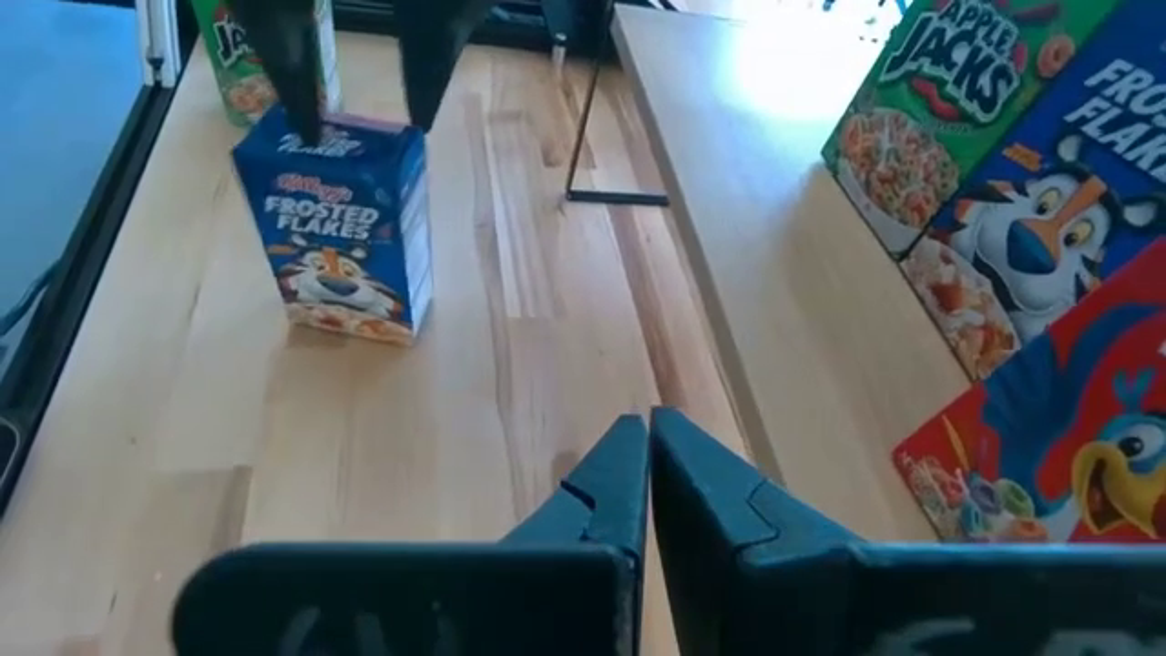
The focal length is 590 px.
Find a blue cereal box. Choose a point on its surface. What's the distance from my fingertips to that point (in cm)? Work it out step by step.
Where the fingertips would meet: pixel (651, 430), depth ≈ 10.9 cm
Blue cereal box: pixel (337, 194), depth ≈ 26.5 cm
Forward = object depth - fingertip depth = 26.5 - 10.9 = 15.6 cm
Right of the fingertips ≈ -12.6 cm
Down from the fingertips ≈ -8.0 cm
Total distance = sqrt(forward^2 + right^2 + down^2) = sqrt(15.6^2 + (-12.6)^2 + (-8.0)^2) = 21.6 cm
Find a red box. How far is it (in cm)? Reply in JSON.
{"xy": [1033, 465], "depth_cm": 14.8}
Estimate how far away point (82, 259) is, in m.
0.34
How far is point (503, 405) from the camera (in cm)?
33.8
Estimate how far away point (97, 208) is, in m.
0.36
